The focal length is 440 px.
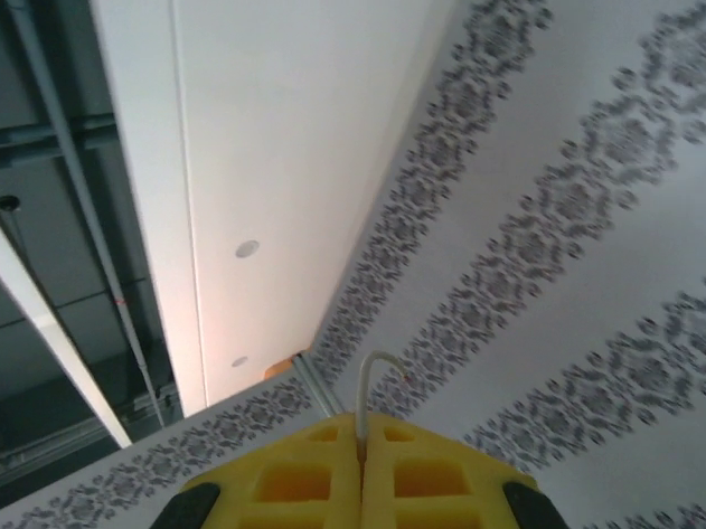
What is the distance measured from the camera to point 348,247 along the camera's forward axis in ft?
10.467

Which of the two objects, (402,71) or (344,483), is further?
(402,71)

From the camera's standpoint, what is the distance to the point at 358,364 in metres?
0.738

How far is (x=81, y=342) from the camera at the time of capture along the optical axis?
11.774 ft

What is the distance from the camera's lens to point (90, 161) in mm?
2381

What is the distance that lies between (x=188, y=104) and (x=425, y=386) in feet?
4.593

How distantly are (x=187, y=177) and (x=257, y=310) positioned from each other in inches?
56.63

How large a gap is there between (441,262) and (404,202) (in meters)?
0.083

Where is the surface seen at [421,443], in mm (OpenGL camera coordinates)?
(12, -31, -75)

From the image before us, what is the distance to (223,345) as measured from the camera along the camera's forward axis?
318.2 centimetres

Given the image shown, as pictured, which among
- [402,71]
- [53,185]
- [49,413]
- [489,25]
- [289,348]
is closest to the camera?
[489,25]

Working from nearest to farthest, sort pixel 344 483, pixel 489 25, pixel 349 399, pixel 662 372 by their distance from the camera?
pixel 344 483
pixel 662 372
pixel 489 25
pixel 349 399

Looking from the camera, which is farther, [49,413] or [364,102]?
[49,413]

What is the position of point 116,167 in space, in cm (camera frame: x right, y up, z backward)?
(-133.9, 55.2, -249.2)

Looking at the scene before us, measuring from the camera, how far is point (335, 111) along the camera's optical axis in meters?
2.042

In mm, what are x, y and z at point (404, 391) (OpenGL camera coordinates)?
(76, -189, -649)

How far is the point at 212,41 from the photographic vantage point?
144.8 centimetres

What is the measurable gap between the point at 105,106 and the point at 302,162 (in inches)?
37.32

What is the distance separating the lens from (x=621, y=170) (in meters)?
0.310

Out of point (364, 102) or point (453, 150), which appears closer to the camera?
point (453, 150)

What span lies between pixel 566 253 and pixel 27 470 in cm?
405.7

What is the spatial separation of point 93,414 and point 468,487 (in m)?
3.897

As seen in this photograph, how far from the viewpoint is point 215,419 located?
79.0cm
